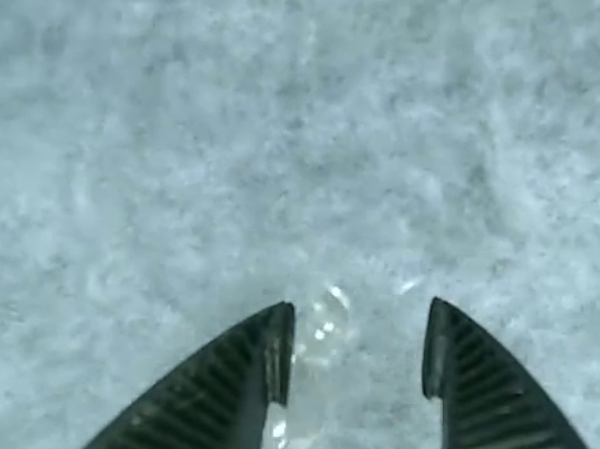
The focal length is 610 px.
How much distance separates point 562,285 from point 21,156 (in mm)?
129

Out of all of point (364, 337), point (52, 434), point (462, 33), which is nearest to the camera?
point (462, 33)

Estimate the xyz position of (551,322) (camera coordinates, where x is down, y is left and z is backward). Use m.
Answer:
(0.026, -0.065, -0.157)

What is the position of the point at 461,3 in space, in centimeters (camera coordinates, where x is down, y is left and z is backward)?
(-4.2, -3.1, -11.5)

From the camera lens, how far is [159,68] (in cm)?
12.5

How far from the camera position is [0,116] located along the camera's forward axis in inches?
5.19

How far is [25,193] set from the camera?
141mm

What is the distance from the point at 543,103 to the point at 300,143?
52 mm

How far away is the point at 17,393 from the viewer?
17.6cm

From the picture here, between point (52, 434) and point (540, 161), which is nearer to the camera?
point (540, 161)

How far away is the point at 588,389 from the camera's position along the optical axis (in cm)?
17.0

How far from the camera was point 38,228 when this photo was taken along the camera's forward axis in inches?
5.75

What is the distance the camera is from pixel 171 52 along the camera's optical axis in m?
0.123

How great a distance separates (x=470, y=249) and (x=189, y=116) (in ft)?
0.236

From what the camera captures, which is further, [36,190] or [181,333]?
[181,333]

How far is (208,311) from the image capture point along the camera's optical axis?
158 mm

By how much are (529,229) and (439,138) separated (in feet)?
0.109

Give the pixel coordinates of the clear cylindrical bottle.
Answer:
(324,318)
